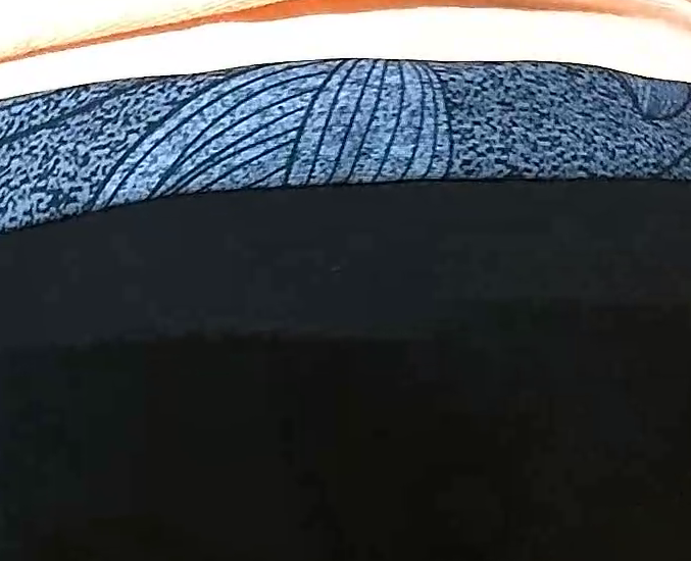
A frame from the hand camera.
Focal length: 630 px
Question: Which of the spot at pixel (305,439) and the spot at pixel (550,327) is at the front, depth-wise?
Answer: spot at pixel (305,439)

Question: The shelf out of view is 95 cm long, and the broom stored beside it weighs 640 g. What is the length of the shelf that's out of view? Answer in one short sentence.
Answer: The shelf is 95 cm long.

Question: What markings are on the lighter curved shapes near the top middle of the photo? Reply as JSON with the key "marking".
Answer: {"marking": "dark curved lines"}

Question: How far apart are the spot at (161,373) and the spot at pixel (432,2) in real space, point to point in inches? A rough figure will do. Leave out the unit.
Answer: 5

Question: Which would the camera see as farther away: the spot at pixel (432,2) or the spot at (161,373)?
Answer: spot at pixel (432,2)

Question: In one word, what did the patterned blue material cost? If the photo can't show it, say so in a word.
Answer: Unknown

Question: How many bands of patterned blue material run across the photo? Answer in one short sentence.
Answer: There is one band of patterned blue material.

